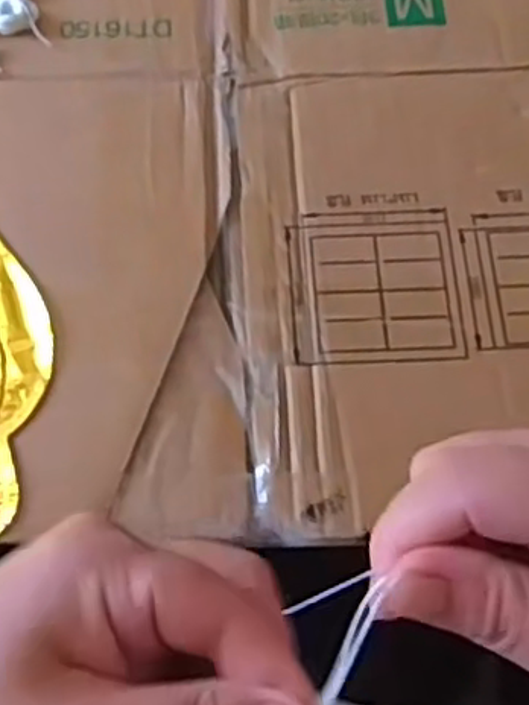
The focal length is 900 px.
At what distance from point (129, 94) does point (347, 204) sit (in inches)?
5.33

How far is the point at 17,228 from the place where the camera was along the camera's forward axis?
0.450 meters

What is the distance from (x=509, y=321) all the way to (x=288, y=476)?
0.438 feet

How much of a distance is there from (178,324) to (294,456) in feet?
0.277

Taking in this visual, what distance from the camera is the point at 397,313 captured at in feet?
1.457

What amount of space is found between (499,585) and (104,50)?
0.386 meters

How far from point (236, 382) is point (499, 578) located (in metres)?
0.225

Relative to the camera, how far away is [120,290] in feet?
1.450

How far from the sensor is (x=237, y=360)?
0.436 metres

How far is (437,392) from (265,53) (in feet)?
0.699

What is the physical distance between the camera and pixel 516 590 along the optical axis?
0.723 ft

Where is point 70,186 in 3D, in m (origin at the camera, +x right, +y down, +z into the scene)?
(-0.102, -0.088, 0.463)

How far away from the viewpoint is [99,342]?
43.2cm

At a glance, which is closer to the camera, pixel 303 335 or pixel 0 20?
pixel 303 335

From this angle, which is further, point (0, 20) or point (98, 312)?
point (0, 20)

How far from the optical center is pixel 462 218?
1.516ft

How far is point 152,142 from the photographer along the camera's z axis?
18.62 inches

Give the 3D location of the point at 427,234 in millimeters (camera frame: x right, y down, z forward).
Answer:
(82, -61, 459)

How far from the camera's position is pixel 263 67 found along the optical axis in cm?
49.2

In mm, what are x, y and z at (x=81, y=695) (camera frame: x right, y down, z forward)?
(-42, 77, 210)

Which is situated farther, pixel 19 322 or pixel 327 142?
pixel 327 142
